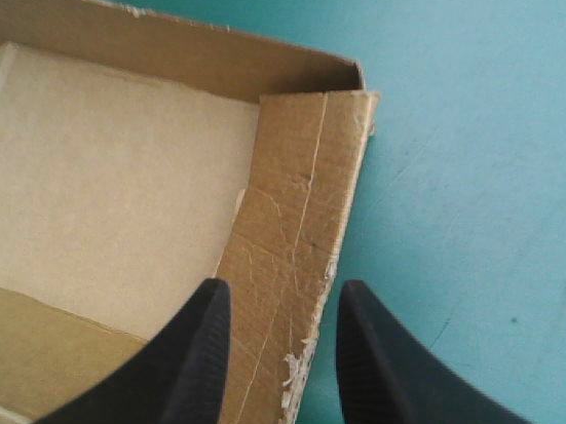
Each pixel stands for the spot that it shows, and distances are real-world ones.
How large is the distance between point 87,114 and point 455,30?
259 millimetres

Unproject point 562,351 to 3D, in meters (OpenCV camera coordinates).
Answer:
(0.160, 0.080, 0.301)

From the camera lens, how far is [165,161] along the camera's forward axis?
0.347 metres

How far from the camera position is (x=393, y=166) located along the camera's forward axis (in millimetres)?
329

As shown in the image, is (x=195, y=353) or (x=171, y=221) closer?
(x=195, y=353)

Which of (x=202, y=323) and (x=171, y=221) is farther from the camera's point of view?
(x=171, y=221)

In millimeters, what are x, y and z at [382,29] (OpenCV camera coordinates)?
(67, -123, 337)

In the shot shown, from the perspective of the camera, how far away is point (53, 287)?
355 mm

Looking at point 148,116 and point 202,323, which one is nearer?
point 202,323

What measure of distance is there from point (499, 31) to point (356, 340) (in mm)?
294

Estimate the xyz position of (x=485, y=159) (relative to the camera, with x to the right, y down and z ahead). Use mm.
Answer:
(127, -33, 319)

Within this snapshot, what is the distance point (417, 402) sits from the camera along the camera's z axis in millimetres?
74

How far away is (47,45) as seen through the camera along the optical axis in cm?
35.1

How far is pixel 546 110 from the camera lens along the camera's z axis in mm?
316

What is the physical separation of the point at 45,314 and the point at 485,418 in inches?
13.08

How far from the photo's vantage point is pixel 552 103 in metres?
0.316

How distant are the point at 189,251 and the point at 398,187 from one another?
0.144 meters

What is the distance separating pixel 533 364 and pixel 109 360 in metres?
0.249

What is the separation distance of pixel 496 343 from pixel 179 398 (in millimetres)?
278

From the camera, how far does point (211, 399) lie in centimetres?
10.1

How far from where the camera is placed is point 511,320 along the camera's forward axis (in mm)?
307
